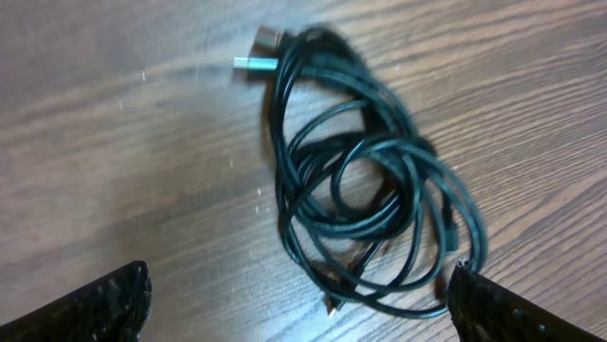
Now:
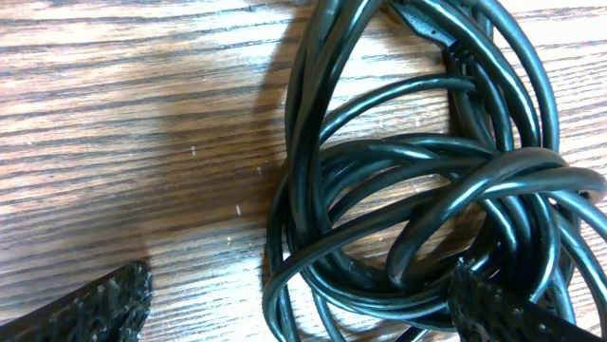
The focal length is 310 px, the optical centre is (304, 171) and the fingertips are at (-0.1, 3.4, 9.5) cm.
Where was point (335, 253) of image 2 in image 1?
[309, 200]
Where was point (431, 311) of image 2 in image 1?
[375, 228]
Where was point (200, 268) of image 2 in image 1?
[241, 227]
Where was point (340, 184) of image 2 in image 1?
[308, 167]
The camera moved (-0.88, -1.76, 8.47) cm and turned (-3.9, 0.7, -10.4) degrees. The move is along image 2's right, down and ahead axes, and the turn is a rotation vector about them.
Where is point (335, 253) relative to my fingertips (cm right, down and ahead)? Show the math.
In image 1: (309, 200)
Lens distortion: small
Without the rotation = (309, 200) rotated by (3.9, -0.7, 10.4) degrees = (302, 179)
Shift in y = 179 − 253 = -74 px
Pixels from centre = 179 − 171 = 8 px
Depth = (focal length × move down − pixels from centre × move ahead) ÷ shift = (310 × (-1.76) − 8 × 8.47) ÷ (-74) = (-545.6 − 67.76) ÷ (-74) = -613.36 ÷ (-74) = 8.3 cm
Right of the camera = (x − centre x) × depth ÷ focal length = (335 − 304) × 8.3 ÷ 310 = 0.8 cm
Down from the camera = (y − centre y) × depth ÷ focal length = (253 − 171) × 8.3 ÷ 310 = 2.2 cm
From the fingertips = (right, down, depth) − fingertips = (0.8, 2.2, 8.3) − (-0.1, 3.4, 9.5) = (0.9, -1.2, -1.2) cm
Would the fingertips close on that exact spot? maybe
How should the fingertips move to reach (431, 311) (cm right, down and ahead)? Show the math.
In image 1: (375, 228)
Lens distortion: small
Without the rotation = (375, 228) rotated by (3.9, -0.7, 10.4) degrees = (361, 218)
Shift in y = 218 − 311 = -93 px
Pixels from centre = 218 − 171 = 47 px
Depth = (focal length × move down − pixels from centre × move ahead) ÷ shift = (310 × (-1.76) − 47 × 8.47) ÷ (-93) = (-545.6 − 398.09) ÷ (-93) = -943.69 ÷ (-93) = 10.1 cm
Right of the camera = (x − centre x) × depth ÷ focal length = (431 − 304) × 10.1 ÷ 310 = 4.1 cm
Down from the camera = (y − centre y) × depth ÷ focal length = (311 − 171) × 10.1 ÷ 310 = 4.6 cm
From the fingertips = (right, down, depth) − fingertips = (4.1, 4.6, 10.1) − (-0.1, 3.4, 9.5) = (4.2, 1.2, 0.6) cm
Would the fingertips close on that exact spot? maybe
